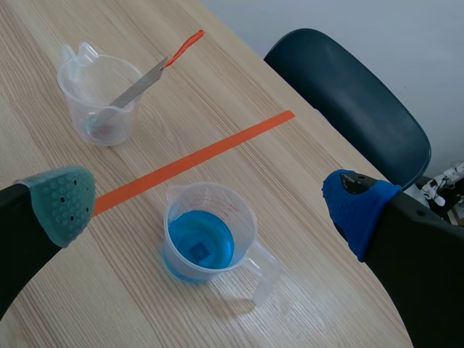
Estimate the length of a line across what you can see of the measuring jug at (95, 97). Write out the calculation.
True size ≈ 11.1 cm
Edge pixels: (88, 141), (103, 55)
Size in the image = √((103 − 88)² + (141 − 55)²) = 87 px
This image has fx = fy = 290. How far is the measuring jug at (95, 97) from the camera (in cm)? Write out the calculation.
Depth = focal length × true size ÷ size in the image = 290 × 11.1 ÷ 87 = 37.0 cm
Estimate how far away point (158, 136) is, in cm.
42.3
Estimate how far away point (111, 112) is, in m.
0.314
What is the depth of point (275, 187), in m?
0.447
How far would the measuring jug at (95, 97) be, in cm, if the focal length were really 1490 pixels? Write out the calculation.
Depth = focal length × true size ÷ size in the image = 1490 × 11.1 ÷ 87 = 190.1 cm
